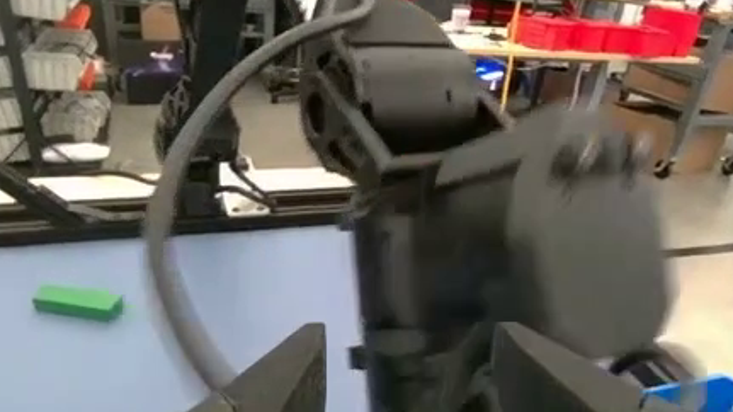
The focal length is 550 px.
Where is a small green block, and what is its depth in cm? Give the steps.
Pixel: (94, 305)
Edge pixels: (35, 296), (121, 308)
Size in the image = √((121 - 35)² + (308 - 296)²) = 87 px
Real size ≈ 7.8 cm
Distance from the camera = focal length × real size / size in the image = 550 × 7.8 / 87 = 49.3 cm
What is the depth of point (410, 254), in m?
0.208
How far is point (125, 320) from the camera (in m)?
0.495
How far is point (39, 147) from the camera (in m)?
2.458
